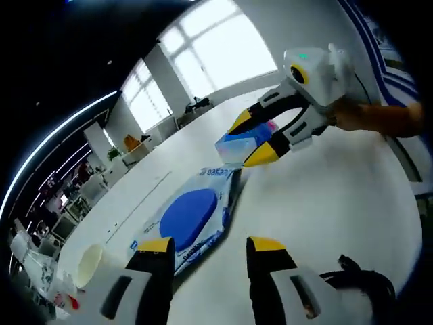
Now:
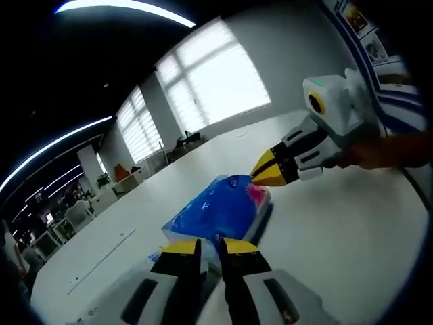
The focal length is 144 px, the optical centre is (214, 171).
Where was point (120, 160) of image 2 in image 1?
[128, 131]
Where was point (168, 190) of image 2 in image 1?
[195, 141]
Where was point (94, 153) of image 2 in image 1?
[101, 129]
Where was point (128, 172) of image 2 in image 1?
[138, 142]
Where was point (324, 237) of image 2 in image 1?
[316, 149]
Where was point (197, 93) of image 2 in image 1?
[203, 60]
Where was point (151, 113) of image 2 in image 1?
[157, 83]
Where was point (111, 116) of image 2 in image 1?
[116, 91]
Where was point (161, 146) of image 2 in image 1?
[170, 113]
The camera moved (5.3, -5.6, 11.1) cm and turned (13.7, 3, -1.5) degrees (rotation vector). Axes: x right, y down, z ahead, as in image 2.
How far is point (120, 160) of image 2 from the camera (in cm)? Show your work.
Match in image 1: (128, 131)
Lens distortion: too large to triangulate
Estimated depth ≈ 464.0 cm
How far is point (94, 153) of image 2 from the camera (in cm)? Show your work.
Match in image 1: (101, 129)
Lens distortion: too large to triangulate
Estimated depth ≈ 433.5 cm
